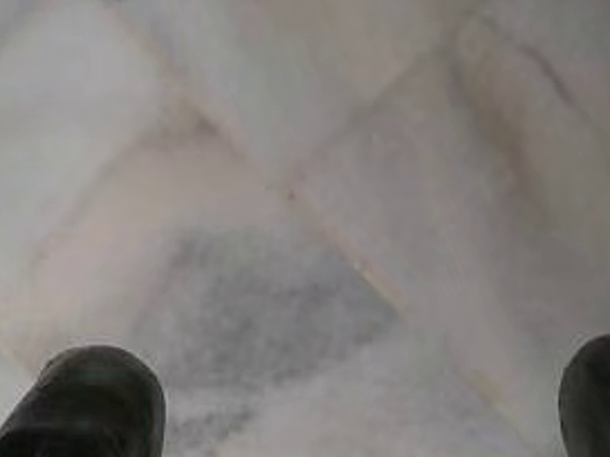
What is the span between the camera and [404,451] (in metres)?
0.646

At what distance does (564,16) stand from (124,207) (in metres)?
0.362

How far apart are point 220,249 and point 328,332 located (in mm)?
106

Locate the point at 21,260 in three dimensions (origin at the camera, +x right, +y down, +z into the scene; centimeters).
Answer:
(-22.8, 2.7, 73.3)

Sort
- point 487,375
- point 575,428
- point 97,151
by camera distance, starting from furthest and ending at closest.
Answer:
point 97,151
point 487,375
point 575,428

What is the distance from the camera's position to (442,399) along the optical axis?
0.648 meters

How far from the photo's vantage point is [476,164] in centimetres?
67.8

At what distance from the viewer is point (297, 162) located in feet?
2.306

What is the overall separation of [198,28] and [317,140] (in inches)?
5.32

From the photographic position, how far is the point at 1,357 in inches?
28.38

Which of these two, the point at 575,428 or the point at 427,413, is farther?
the point at 427,413

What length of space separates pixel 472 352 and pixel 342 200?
0.149 m

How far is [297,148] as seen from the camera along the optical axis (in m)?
0.705

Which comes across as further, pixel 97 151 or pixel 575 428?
pixel 97 151

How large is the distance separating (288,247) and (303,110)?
0.349ft

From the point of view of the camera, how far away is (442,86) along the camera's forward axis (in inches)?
27.34

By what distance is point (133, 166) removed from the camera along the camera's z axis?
28.65 inches

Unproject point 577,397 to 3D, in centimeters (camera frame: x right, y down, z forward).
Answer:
(3.0, 1.8, 9.7)

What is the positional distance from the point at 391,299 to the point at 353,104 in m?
0.152

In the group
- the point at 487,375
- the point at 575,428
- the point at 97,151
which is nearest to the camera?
the point at 575,428

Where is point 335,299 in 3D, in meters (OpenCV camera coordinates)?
(0.023, 0.053, 0.677)

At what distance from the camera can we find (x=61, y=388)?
0.085m
